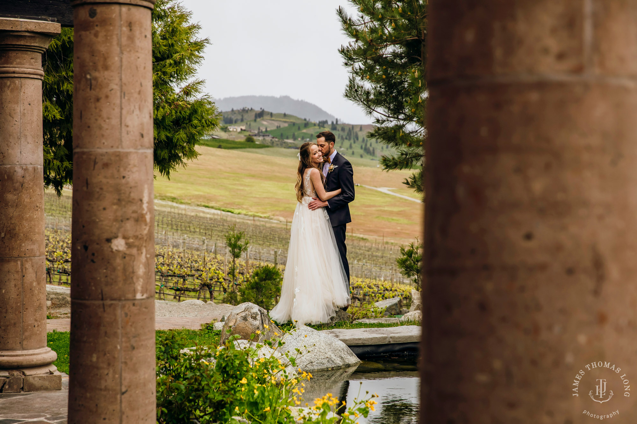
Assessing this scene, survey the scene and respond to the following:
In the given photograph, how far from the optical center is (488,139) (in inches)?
52.9

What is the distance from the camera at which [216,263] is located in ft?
61.1

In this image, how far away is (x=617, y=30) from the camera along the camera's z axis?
131cm

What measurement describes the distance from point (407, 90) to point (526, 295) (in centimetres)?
1179

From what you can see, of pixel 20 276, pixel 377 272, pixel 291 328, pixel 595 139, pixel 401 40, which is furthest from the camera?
pixel 377 272

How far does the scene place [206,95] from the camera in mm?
15359

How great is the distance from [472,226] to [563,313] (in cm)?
29

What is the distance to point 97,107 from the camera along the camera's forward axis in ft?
9.32

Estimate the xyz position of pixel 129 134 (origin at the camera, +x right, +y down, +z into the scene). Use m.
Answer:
(-0.98, -0.40, 2.89)

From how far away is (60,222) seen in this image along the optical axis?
104 ft

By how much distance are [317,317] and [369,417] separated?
352cm

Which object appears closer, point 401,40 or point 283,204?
point 401,40

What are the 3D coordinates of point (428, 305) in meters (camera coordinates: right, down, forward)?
(0.29, 0.24, 1.46)

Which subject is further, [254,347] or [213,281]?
[213,281]

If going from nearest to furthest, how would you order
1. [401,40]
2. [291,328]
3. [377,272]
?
[291,328] → [401,40] → [377,272]

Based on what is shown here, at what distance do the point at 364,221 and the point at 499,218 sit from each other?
58634 millimetres

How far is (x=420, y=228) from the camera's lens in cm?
4638

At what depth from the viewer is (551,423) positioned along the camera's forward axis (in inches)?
51.6

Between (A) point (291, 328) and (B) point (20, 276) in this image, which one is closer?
(B) point (20, 276)

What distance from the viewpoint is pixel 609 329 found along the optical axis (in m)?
1.31

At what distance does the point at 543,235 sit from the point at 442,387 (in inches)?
18.1

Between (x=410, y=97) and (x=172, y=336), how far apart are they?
30.5ft

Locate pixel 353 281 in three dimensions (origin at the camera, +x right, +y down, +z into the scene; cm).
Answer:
(103, 205, 1627)
